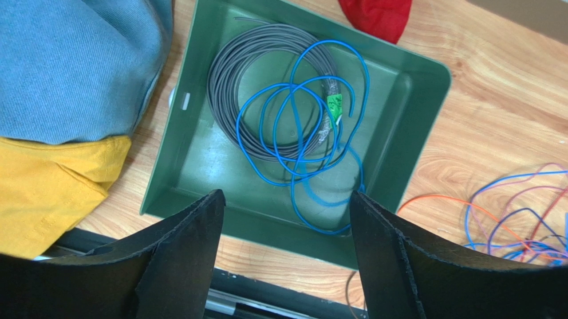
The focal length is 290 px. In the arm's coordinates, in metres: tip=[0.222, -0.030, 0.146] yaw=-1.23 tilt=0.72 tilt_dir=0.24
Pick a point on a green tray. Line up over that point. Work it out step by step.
Green tray: pixel (202, 165)
Going straight down, the gripper lands at: (276, 161)
Error right in the picture ≈ -0.072 m
Error up in the picture ≈ -0.005 m
Picture right, in the arm's axes = (cos(yaw), sin(yaw)) = (cos(-1.23), sin(-1.23)) = (0.334, -0.942)
Picture up, in the arm's axes = (-sin(yaw), cos(yaw)) = (0.942, 0.334)
Move = error right × picture right + error up × picture up = -0.072 × (0.334, -0.942) + (-0.005) × (0.942, 0.334) = (-0.029, 0.066) m
Goal = tip + move = (0.222, -0.030) + (-0.029, 0.066) = (0.193, 0.036) m
Length of the move = √((-0.029)² + 0.066²) = 0.072 m
Lined up to begin with (within 0.02 m)? 0.072 ≥ 0.02, so no
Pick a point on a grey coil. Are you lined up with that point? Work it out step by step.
Grey coil: pixel (275, 36)
Going straight down, the gripper lands at: (276, 161)
Error right in the picture ≈ -0.001 m
Error up in the picture ≈ 0.112 m
Picture right, in the arm's axes = (cos(yaw), sin(yaw)) = (cos(-1.23), sin(-1.23)) = (0.334, -0.942)
Picture up, in the arm's axes = (-sin(yaw), cos(yaw)) = (0.942, 0.334)
Move = error right × picture right + error up × picture up = -0.001 × (0.334, -0.942) + 0.112 × (0.942, 0.334) = (0.105, 0.038) m
Goal = tip + move = (0.222, -0.030) + (0.105, 0.038) = (0.327, 0.008) m
Length of the move = √(0.105² + 0.038²) = 0.112 m
Lined up (within 0.02 m)? 0.112 ≥ 0.02, so no
